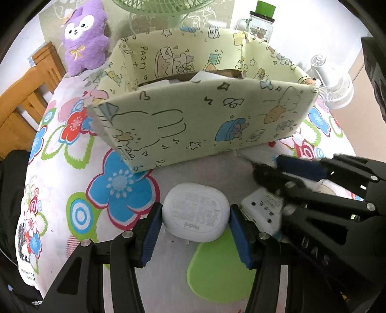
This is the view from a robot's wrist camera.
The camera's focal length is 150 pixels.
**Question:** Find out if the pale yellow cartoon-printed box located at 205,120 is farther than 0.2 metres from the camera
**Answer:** Nope

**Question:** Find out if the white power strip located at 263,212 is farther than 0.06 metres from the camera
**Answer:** Yep

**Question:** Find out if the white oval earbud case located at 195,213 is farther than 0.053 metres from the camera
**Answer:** Yep

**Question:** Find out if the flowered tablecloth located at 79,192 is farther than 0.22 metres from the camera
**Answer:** Nope

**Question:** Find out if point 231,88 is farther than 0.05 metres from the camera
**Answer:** Yep

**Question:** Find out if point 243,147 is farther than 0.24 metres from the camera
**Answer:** Nope

